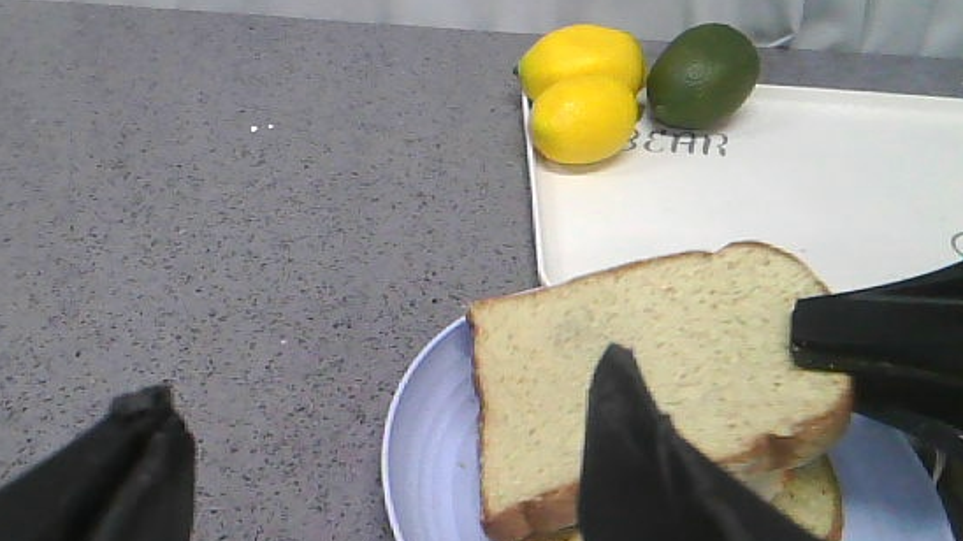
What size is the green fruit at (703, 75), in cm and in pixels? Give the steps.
Actual size ≈ 7.5 cm
Edge pixels: (666, 123), (738, 32)
Apparent size = √((738 − 666)² + (123 − 32)²) = 116 px
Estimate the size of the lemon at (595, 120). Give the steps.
Actual size ≈ 6.6 cm
Edge pixels: (529, 120), (635, 120)
Apparent size = 635 − 529 = 106 px
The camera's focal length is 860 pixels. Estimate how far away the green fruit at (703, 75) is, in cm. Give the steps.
Distance = focal length × actual size / apparent size = 860 × 7.5 / 116 = 55.6 cm
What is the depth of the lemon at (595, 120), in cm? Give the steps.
Distance = focal length × actual size / apparent size = 860 × 6.6 / 106 = 53.5 cm
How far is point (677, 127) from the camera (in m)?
0.600
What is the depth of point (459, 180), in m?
0.556
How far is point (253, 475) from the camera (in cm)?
37.6
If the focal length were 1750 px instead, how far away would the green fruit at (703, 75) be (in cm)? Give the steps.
Distance = focal length × actual size / apparent size = 1750 × 7.5 / 116 = 113.1 cm
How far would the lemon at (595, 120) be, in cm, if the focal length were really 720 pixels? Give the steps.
Distance = focal length × actual size / apparent size = 720 × 6.6 / 106 = 44.8 cm
